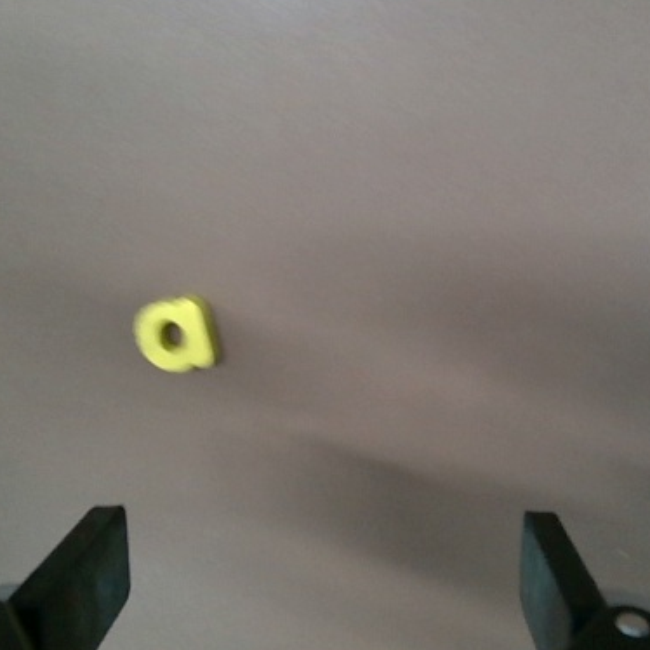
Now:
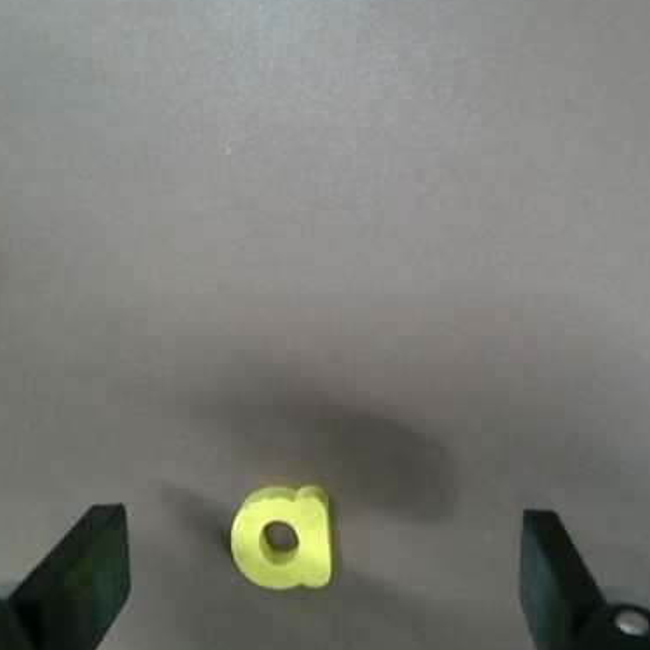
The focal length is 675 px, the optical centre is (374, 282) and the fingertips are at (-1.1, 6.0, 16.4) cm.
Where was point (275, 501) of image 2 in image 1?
[165, 307]
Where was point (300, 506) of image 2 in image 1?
[183, 310]
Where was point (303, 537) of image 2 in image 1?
[189, 335]
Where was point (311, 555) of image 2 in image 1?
[197, 347]
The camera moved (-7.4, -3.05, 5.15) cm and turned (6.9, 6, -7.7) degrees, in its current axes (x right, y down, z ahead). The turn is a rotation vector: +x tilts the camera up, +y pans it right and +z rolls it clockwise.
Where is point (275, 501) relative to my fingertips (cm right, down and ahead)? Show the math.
Match in image 1: (165, 307)
Lens distortion: small
Without the rotation = (165, 307) rotated by (-6.9, -6, 7.7) degrees = (75, 357)
Disparity in x = 75 - 275 = -200 px
Pixels from centre = 75 - 374 = -299 px
Depth = (focal length * move right - pixels from centre * move ahead) / disparity = (675 * (-7.4) - (-299) * 5.15) / (-200) = (-4995 - (-1539.85)) / (-200) = -3455.15 / (-200) = 17.3 cm
Right of the camera = (x - centre x) * depth / focal length = (275 - 374) * 17.3 / 675 = -2.5 cm
Down from the camera = (y - centre y) * depth / focal length = (501 - 282) * 17.3 / 675 = 5.6 cm
Offset = (right, down, depth) - fingertips = (-2.5, 5.6, 17.3) - (-1.1, 6.0, 16.4) = (-1.4, -0.4, 0.9) cm
Between the fingers? maybe
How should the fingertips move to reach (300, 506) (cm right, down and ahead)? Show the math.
Match in image 1: (183, 310)
Lens distortion: small
Without the rotation = (183, 310) rotated by (-6.9, -6, 7.7) degrees = (94, 362)
Disparity in x = 94 - 300 = -206 px
Pixels from centre = 94 - 374 = -280 px
Depth = (focal length * move right - pixels from centre * move ahead) / disparity = (675 * (-7.4) - (-280) * 5.15) / (-206) = (-4995 - (-1442)) / (-206) = -3553 / (-206) = 17.2 cm
Right of the camera = (x - centre x) * depth / focal length = (300 - 374) * 17.2 / 675 = -1.9 cm
Down from the camera = (y - centre y) * depth / focal length = (506 - 282) * 17.2 / 675 = 5.7 cm
Offset = (right, down, depth) - fingertips = (-1.9, 5.7, 17.2) - (-1.1, 6.0, 16.4) = (-0.8, -0.3, 0.8) cm
Between the fingers? maybe
